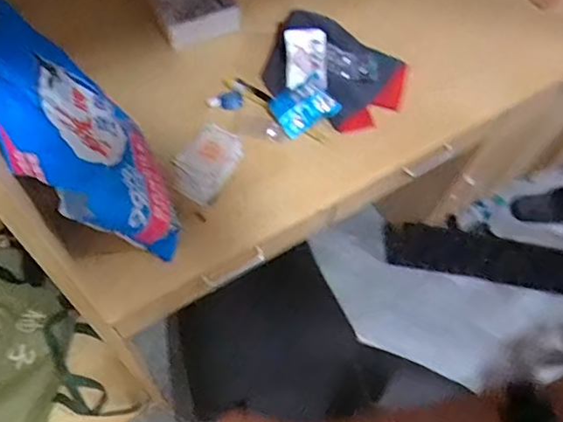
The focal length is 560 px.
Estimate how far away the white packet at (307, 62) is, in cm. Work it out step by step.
Endpoints: (292, 29), (292, 89)
Real span ≈ 9.3 cm
Span in the image = 89 - 29 = 60 px
Distance = focal length · real span / span in the image = 560 · 9.3 / 60 = 86.8 cm
